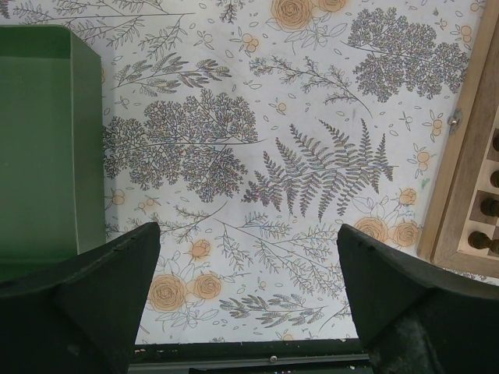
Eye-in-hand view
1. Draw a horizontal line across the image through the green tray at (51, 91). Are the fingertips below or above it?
below
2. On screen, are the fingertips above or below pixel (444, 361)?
above
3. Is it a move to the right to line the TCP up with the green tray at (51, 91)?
no
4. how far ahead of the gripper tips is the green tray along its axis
164 mm
